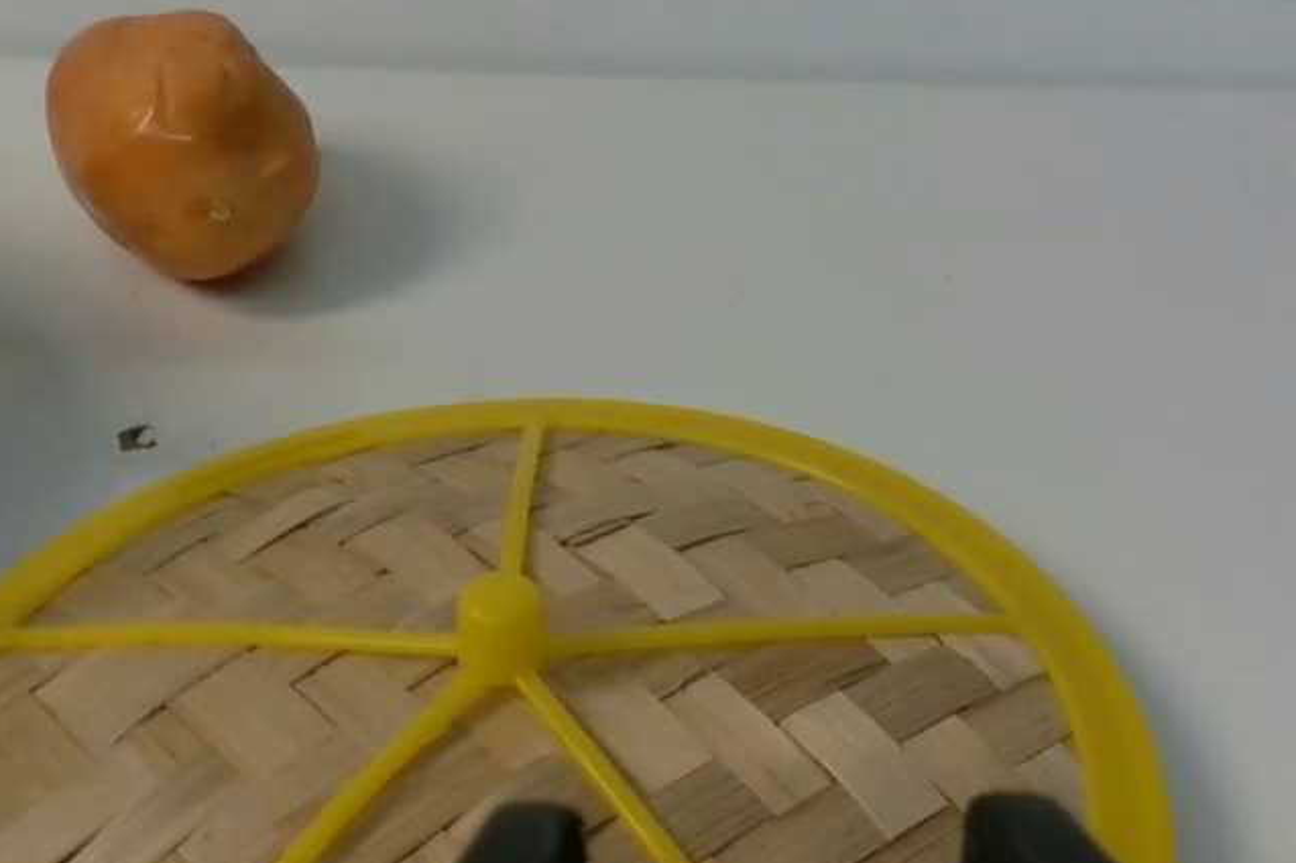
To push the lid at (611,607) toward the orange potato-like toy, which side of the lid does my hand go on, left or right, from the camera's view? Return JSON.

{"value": "right"}

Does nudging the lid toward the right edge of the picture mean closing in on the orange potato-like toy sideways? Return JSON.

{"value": "no"}

